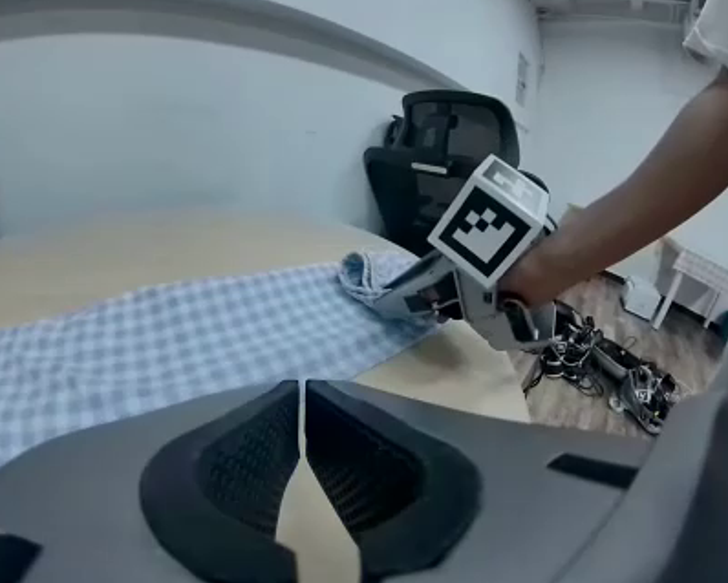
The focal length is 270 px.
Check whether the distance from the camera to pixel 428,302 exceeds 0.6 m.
No.
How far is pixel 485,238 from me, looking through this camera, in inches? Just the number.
8.2
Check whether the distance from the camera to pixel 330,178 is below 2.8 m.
Yes.
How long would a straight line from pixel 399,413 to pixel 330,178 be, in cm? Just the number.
147.2
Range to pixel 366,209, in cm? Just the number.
170.0
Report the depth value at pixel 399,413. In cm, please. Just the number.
8.9
